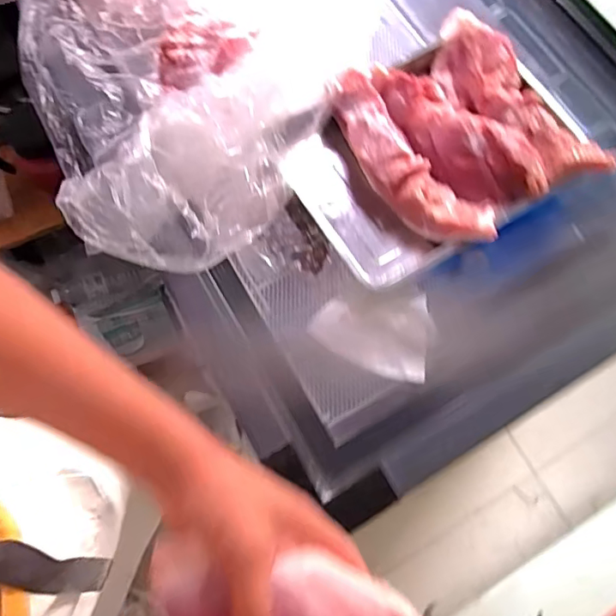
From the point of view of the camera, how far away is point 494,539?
1362 millimetres

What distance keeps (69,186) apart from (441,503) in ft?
4.168

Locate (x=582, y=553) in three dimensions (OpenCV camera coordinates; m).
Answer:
(0.631, 0.565, 1.167)

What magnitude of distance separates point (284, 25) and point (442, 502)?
1.245 m

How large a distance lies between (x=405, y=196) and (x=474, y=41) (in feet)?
0.921

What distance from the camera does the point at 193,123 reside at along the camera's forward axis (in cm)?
56.3

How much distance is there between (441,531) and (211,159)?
1214 millimetres

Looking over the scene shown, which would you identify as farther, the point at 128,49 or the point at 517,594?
the point at 517,594

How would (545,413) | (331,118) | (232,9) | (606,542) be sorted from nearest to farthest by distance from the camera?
(331,118), (232,9), (606,542), (545,413)

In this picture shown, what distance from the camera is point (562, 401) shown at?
1.469m

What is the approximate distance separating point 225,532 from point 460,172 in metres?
0.538

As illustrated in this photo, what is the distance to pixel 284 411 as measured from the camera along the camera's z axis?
589mm

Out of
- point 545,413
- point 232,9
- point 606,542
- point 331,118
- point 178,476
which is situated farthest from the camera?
point 545,413

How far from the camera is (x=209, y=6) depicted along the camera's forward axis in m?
0.842

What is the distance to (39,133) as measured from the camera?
0.927 meters

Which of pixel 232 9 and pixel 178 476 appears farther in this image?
pixel 232 9

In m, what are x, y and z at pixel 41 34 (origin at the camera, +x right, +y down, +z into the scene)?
(-0.384, -0.394, 0.734)

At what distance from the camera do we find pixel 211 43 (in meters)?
0.738

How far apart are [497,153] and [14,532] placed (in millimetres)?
658

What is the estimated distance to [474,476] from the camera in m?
1.433

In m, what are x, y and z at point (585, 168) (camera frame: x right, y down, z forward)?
(0.362, -0.182, 0.656)

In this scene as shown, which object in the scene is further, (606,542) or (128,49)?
(606,542)

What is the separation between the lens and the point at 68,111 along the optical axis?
71.2cm
